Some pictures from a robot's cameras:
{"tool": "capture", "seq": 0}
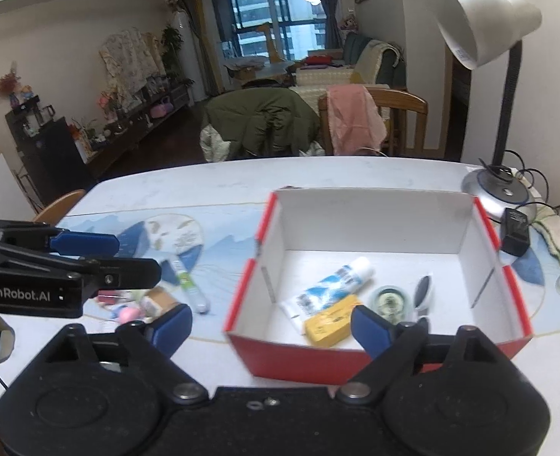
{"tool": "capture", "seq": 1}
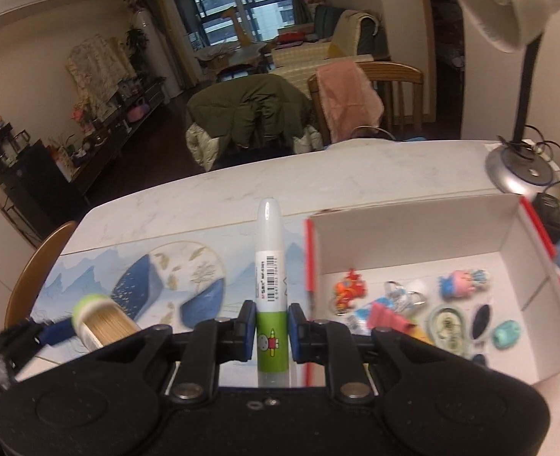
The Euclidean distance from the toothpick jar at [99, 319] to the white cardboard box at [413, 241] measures 33.7 cm.
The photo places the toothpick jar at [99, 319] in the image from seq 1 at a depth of 16.3 cm.
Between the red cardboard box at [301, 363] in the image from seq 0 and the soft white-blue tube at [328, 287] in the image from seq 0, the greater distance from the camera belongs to the soft white-blue tube.
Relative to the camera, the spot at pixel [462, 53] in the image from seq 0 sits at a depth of 29.9 cm.
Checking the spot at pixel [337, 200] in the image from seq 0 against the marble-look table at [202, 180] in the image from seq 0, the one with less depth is the spot at pixel [337, 200] in the image from seq 0.
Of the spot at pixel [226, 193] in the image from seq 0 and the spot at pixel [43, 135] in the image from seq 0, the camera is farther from the spot at pixel [43, 135] in the image from seq 0.
